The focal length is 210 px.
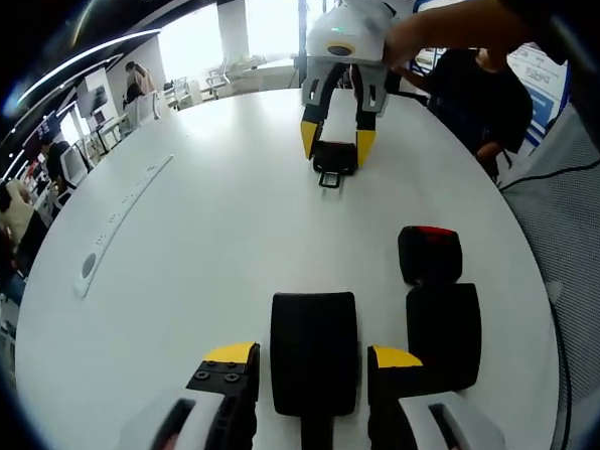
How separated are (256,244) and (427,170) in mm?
236

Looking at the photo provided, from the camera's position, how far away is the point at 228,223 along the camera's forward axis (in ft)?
0.666

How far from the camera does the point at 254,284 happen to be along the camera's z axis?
0.519 ft

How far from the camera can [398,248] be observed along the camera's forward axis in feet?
0.555

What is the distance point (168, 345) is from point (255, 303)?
8.3 centimetres

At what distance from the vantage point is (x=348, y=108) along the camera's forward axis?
41.3cm

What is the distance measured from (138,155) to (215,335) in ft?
1.630

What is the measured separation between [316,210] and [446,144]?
0.298 metres

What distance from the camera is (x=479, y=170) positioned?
25.0 cm

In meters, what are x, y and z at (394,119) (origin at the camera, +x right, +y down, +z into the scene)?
(0.188, -0.221, 0.368)

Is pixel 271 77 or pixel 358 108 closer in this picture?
pixel 358 108

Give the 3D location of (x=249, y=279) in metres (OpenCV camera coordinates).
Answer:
(-0.040, 0.042, 0.161)

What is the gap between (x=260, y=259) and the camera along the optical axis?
17.3cm

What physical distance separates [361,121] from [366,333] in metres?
0.210

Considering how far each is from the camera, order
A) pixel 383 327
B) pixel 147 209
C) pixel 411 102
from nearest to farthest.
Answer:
1. pixel 383 327
2. pixel 147 209
3. pixel 411 102

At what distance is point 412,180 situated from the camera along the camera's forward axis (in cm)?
22.9

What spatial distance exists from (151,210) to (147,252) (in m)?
0.073

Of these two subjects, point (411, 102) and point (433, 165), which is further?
point (411, 102)

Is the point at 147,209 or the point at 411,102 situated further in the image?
the point at 411,102

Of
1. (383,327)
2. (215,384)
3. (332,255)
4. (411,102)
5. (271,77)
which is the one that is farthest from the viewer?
(271,77)

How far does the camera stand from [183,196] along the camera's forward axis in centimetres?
24.4

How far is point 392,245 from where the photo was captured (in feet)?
0.564

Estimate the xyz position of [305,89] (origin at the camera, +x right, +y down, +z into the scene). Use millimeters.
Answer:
(4, -160, 214)
